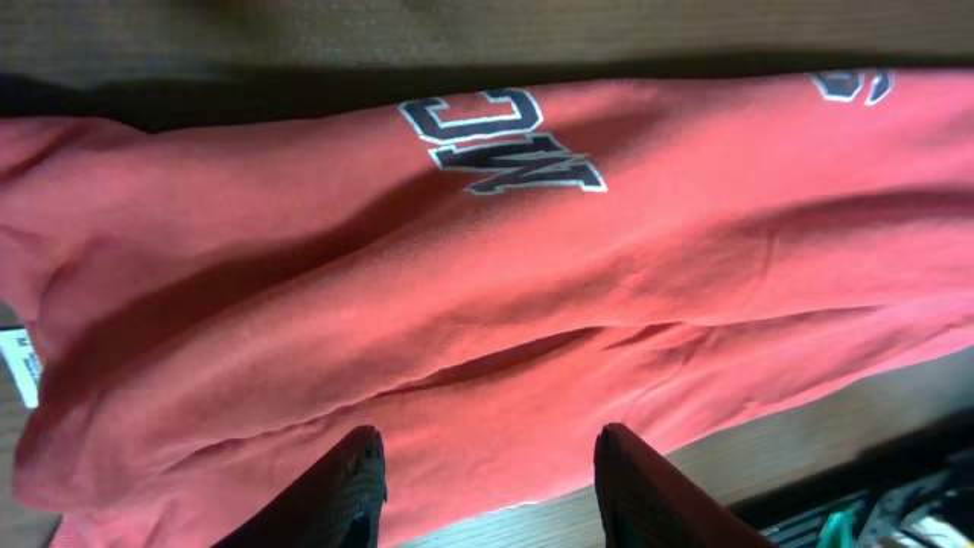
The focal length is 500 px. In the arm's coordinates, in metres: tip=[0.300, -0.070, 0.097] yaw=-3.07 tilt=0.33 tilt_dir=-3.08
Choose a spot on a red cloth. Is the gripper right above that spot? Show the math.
Red cloth: pixel (455, 289)
Where the gripper would land: (426, 317)
Error right in the picture ≈ 0.009 m
Error up in the picture ≈ 0.007 m
Picture right, in the arm's axes = (cos(yaw), sin(yaw)) = (cos(-3.07), sin(-3.07)) = (-0.997, -0.072)
Picture up, in the arm's axes = (-sin(yaw), cos(yaw)) = (0.072, -0.997)
Move = error right × picture right + error up × picture up = 0.009 × (-0.997, -0.072) + 0.007 × (0.072, -0.997) = (-0.008, -0.008) m
Target = tip + move = (0.300, -0.070) + (-0.008, -0.008) = (0.292, -0.078) m
Length of the move = √((-0.008)² + (-0.008)²) = 0.011 m
Lined up (within 0.02 m)? 0.011 < 0.02, so yes
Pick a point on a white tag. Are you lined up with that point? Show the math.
White tag: pixel (23, 366)
Where the gripper would land: (426, 317)
Error right in the picture ≈ -0.125 m
Error up in the picture ≈ -0.029 m
Picture right, in the arm's axes = (cos(yaw), sin(yaw)) = (cos(-3.07), sin(-3.07)) = (-0.997, -0.072)
Picture up, in the arm's axes = (-sin(yaw), cos(yaw)) = (0.072, -0.997)
Move = error right × picture right + error up × picture up = -0.125 × (-0.997, -0.072) + (-0.029) × (0.072, -0.997) = (0.123, 0.038) m
Target = tip + move = (0.300, -0.070) + (0.123, 0.038) = (0.423, -0.032) m
Length of the move = √(0.123² + 0.038²) = 0.129 m
Lined up (within 0.02 m)? 0.129 ≥ 0.02, so no
